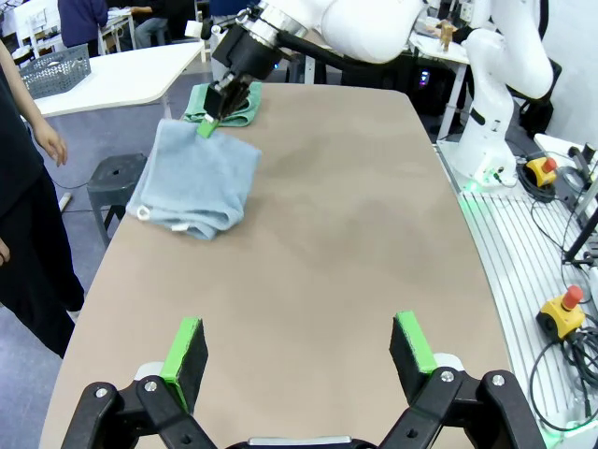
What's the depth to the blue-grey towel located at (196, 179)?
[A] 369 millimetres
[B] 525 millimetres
[B]
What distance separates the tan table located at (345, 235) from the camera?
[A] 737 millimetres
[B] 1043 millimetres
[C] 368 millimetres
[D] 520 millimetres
[D]
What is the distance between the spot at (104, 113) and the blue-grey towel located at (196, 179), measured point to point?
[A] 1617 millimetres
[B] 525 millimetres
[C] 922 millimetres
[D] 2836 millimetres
[D]
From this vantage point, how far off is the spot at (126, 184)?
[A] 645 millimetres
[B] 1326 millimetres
[B]
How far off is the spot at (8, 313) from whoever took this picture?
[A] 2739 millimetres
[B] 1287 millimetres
[B]
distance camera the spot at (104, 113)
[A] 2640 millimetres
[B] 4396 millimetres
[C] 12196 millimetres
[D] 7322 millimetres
[A]
